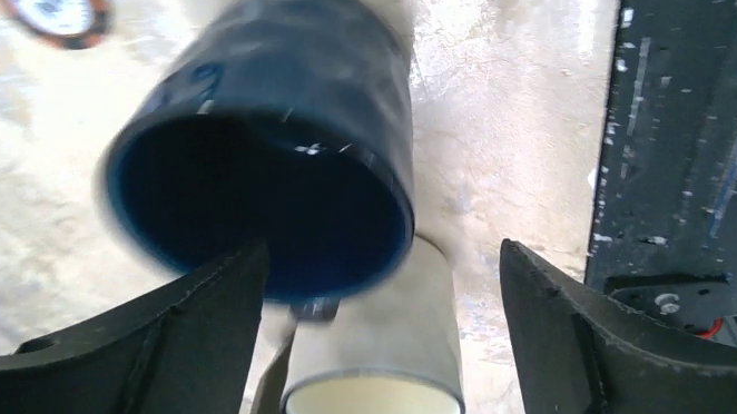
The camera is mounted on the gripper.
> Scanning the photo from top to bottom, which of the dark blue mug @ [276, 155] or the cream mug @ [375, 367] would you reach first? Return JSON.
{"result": "the dark blue mug"}
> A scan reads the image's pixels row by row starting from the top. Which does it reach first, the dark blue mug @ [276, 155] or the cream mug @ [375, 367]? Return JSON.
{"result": "the dark blue mug"}
